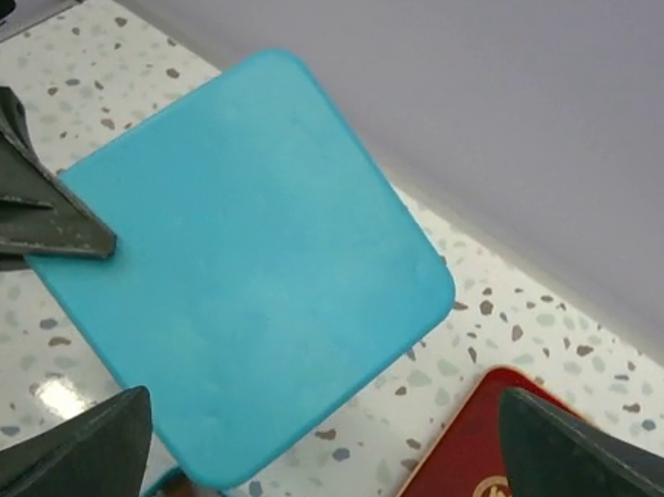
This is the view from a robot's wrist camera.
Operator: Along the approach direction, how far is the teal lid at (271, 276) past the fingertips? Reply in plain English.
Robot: Only counting the approach direction, the teal lid at (271, 276) is forward of the fingertip plane by 14.3 centimetres.
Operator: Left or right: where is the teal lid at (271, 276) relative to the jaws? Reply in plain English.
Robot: The teal lid at (271, 276) is positioned to the gripper's left.
